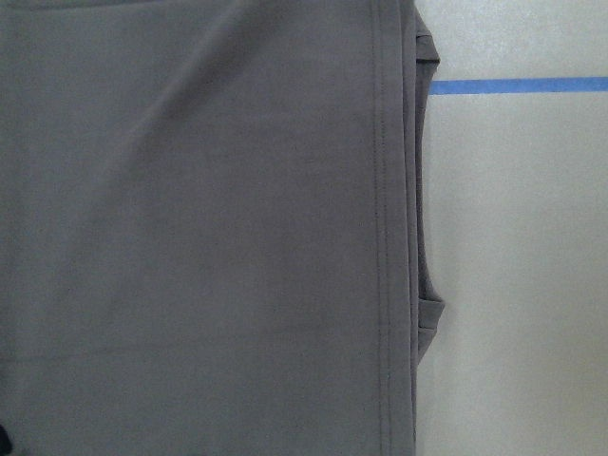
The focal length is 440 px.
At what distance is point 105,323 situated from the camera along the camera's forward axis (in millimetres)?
324

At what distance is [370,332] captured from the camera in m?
0.29

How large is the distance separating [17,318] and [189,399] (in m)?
0.15

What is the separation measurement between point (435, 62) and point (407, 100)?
0.03 meters

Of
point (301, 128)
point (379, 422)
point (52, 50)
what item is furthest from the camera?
point (52, 50)

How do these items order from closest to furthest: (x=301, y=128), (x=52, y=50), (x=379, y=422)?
(x=379, y=422)
(x=301, y=128)
(x=52, y=50)

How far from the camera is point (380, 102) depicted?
31.0 centimetres

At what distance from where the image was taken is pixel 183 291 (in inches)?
12.48

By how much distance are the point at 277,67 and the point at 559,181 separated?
21.0 centimetres

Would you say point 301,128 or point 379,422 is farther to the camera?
point 301,128

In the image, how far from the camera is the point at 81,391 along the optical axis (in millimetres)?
323

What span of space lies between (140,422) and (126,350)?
51 millimetres

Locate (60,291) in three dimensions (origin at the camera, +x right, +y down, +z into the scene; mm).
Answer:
(-185, 49, 331)

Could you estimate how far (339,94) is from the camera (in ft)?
1.03

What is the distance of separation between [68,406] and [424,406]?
0.26m

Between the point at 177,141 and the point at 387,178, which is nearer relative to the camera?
the point at 387,178

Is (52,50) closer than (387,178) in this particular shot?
No

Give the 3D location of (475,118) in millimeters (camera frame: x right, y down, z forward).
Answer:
(117, -75, 303)

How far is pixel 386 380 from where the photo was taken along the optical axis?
288mm

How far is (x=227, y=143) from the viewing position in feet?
1.06

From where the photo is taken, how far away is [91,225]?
13.08 inches

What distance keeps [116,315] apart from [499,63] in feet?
1.07

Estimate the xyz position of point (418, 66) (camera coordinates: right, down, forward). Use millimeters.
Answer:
(79, -113, 308)
